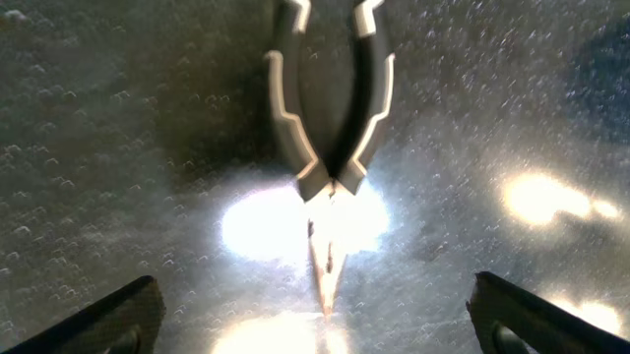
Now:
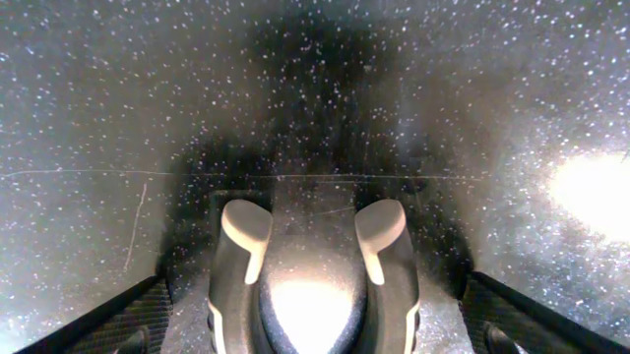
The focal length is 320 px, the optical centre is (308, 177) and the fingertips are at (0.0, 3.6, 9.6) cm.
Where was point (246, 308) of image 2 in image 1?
[299, 60]
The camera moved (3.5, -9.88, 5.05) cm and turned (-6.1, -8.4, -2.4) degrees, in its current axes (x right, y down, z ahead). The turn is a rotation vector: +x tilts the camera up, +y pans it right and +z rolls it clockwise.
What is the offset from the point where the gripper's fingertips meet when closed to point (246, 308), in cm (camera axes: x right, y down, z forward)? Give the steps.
Match in image 1: (299, 60)
Lens distortion: small
Corrected for the turn = (299, 60) rotated by (6.1, 8.4, 2.4) degrees = (353, 19)
Parallax in y = 19 − 308 = -289 px
Pixels from centre = 19 − 177 = -158 px
Depth = (focal length × move down − pixels from centre × move ahead) / parallax = (320 × (-9.88) − (-158) × 5.05) / (-289) = (-3161.6 − (-797.9)) / (-289) = -2363.7 / (-289) = 8.2 cm
Right of the camera = (x − centre x) × depth / focal length = (246 − 308) × 8.2 / 320 = -1.6 cm
Down from the camera = (y − centre y) × depth / focal length = (308 − 177) × 8.2 / 320 = 3.4 cm
From the fingertips = (right, down, depth) − fingertips = (-1.6, 3.4, 8.2) − (0.0, 3.6, 9.6) = (-1.6, -0.2, -1.4) cm
Would the fingertips close on that exact spot? yes
